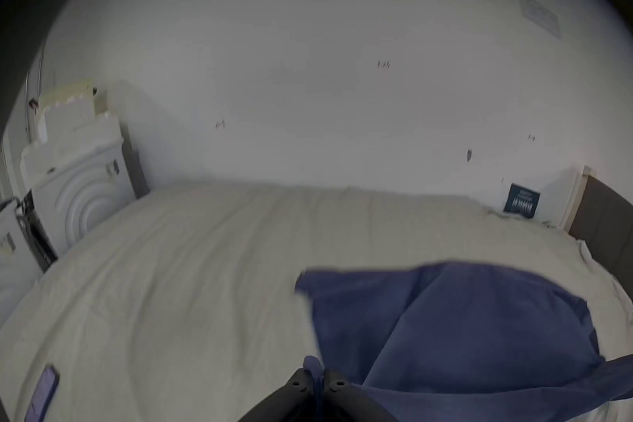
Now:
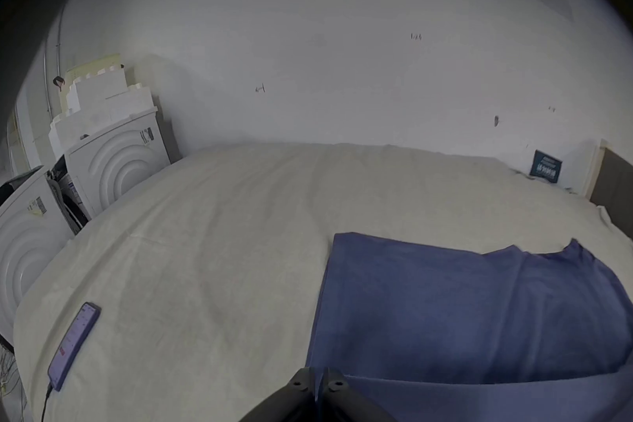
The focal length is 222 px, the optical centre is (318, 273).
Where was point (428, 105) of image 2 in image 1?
[393, 142]
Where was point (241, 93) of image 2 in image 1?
[202, 128]
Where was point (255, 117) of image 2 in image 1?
[216, 154]
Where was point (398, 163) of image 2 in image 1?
[350, 217]
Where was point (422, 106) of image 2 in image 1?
[387, 143]
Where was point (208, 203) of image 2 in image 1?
[148, 271]
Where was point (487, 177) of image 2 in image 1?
[452, 226]
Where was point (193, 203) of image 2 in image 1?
[136, 269]
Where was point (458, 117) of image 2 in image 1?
[426, 154]
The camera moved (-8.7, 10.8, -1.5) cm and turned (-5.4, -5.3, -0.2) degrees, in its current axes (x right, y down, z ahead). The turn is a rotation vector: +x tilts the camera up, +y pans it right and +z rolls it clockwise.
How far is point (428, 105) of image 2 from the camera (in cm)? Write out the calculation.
Same point in image 1: (393, 142)
Lens distortion: too large to triangulate
Estimated depth ≈ 61.3 cm
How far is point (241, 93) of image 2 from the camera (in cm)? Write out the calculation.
Same point in image 1: (202, 128)
Lens distortion: too large to triangulate
Estimated depth ≈ 75.0 cm
